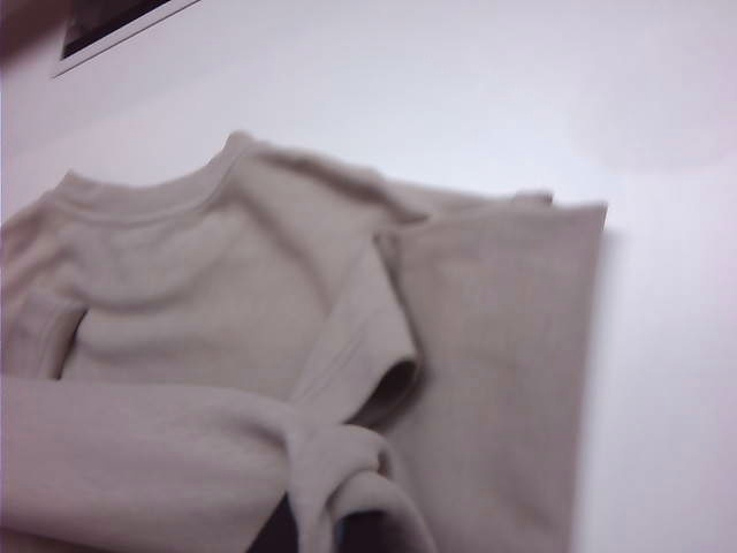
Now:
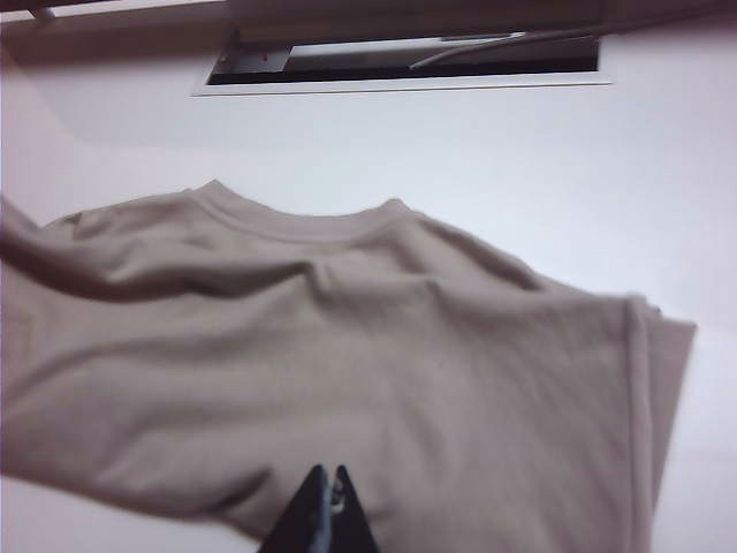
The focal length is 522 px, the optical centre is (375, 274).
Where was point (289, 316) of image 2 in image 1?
[153, 315]
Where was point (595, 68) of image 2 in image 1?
out of view
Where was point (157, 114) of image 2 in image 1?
[24, 113]
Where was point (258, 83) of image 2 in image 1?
[104, 38]
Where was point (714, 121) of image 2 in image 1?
out of view
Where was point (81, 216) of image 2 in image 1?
out of view
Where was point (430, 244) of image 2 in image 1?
[274, 183]
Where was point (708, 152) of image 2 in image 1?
out of view
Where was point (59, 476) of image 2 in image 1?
out of view
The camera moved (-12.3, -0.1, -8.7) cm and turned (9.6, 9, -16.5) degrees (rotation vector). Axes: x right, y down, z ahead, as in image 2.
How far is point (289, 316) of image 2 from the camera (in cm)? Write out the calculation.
In image 1: (153, 315)
Lens distortion: small
With the camera's turn undone = (153, 315) rotated by (-9.6, -9, 16.5) degrees = (28, 326)
Disparity in x = 28 − 289 = -261 px
Pixels from centre = 28 − 375 = -347 px
Depth = (focal length × move right − pixels from centre × move ahead) / disparity = (522 × (-12.3) − (-347) × (-8.7)) / (-261) = (-6420.6 − 3018.9) / (-261) = -9439.5 / (-261) = 36.2 cm
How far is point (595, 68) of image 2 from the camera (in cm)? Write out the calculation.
In image 1: out of view, so can't triangulate
Estimated depth ≈ 42.3 cm
